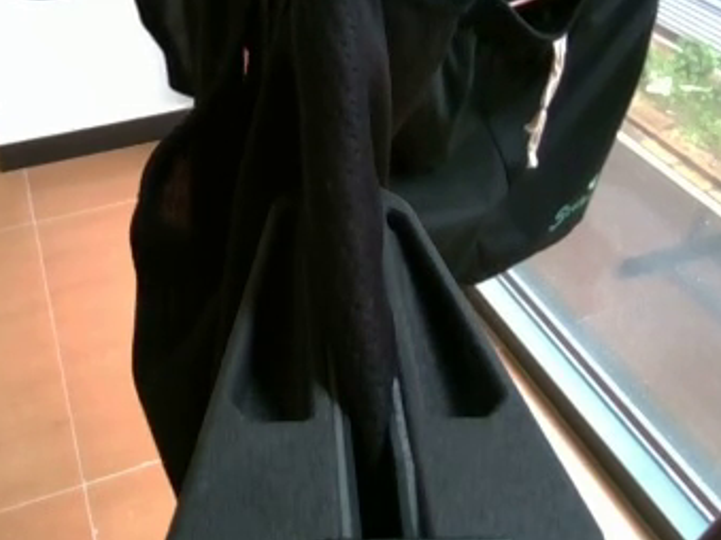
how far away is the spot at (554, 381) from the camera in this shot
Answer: 145.4 centimeters
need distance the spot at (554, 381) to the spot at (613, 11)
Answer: 99.7 centimeters
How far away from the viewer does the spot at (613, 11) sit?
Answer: 57.6 centimeters
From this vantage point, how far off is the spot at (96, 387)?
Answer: 132.2 centimeters
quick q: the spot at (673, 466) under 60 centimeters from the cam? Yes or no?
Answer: no
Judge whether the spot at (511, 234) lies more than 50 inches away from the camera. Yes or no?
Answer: no
